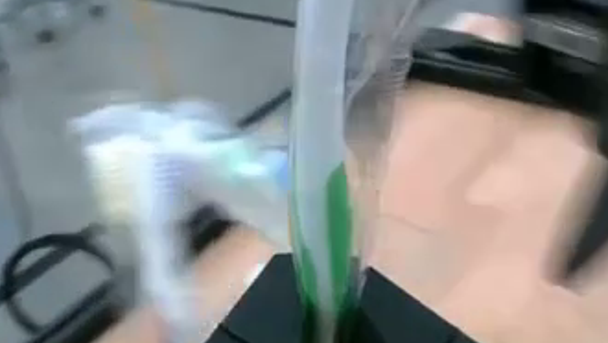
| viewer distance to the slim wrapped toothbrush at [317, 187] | 8.5 cm |
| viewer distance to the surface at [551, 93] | 21.8 cm |
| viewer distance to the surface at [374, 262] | 40.0 cm |
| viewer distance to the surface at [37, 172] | 211.3 cm |
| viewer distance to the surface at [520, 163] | 47.8 cm |
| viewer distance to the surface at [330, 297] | 8.7 cm |
